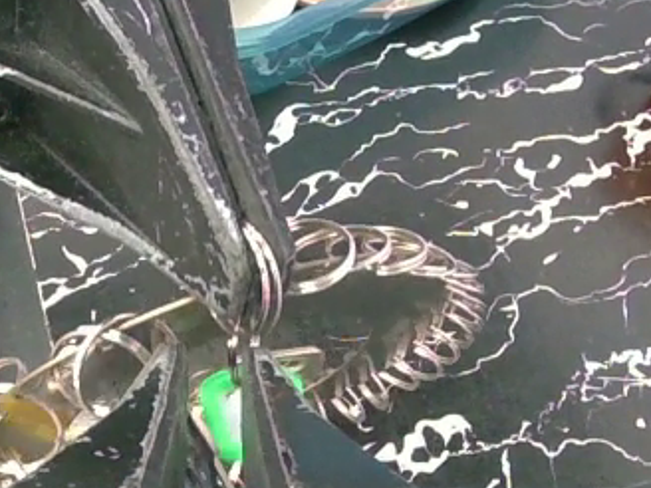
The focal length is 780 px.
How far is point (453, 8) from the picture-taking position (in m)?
0.563

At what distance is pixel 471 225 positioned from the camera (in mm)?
480

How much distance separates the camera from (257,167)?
0.142 meters

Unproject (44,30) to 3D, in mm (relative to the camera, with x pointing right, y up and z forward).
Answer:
(-53, 41, 142)

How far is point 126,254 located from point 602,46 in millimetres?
350

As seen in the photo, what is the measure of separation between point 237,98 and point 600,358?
35.9cm

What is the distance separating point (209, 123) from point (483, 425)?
0.324 metres

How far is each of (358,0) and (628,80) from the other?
8.05 inches

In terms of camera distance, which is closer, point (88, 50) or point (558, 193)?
point (88, 50)

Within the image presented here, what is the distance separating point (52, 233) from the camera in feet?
1.494

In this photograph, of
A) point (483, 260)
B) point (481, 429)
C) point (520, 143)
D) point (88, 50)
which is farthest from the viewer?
point (520, 143)

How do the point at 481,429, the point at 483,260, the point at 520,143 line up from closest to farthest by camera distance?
the point at 481,429 < the point at 483,260 < the point at 520,143

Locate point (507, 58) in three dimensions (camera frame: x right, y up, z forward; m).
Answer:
(0.120, 0.125, 0.545)

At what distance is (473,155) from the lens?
0.505 metres

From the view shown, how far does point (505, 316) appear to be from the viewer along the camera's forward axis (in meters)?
0.453

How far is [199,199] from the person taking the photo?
0.440ft

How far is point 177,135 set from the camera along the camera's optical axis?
13.2 cm

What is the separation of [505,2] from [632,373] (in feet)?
0.899

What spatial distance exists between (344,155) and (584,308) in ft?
0.547

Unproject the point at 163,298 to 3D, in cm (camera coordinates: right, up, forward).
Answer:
(-9.4, -3.2, 44.1)

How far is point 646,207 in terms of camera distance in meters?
0.496

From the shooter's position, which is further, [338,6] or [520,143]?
[520,143]

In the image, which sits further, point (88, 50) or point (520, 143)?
point (520, 143)
